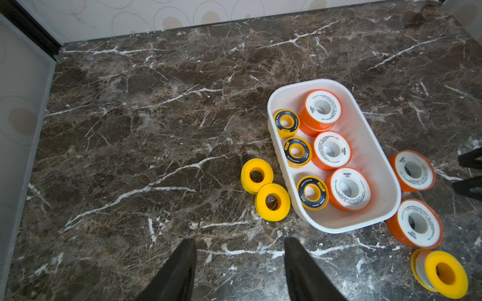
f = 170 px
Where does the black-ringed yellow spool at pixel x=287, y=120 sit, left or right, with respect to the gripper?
right
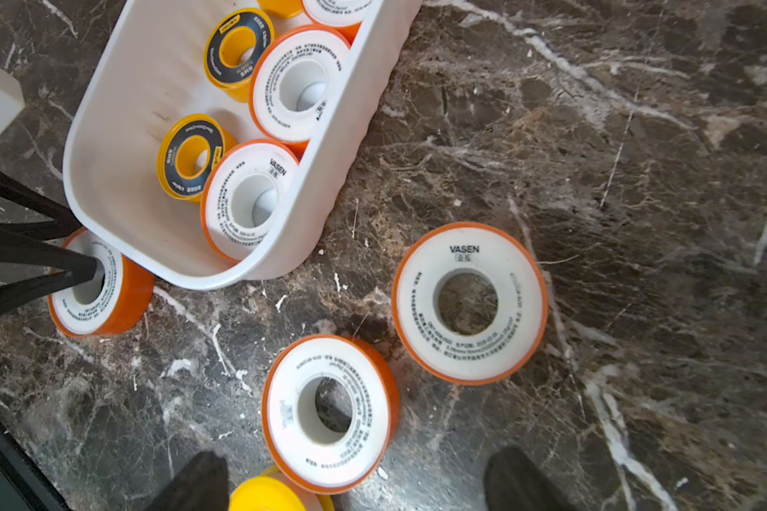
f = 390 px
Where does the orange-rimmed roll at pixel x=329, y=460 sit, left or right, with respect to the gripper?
left
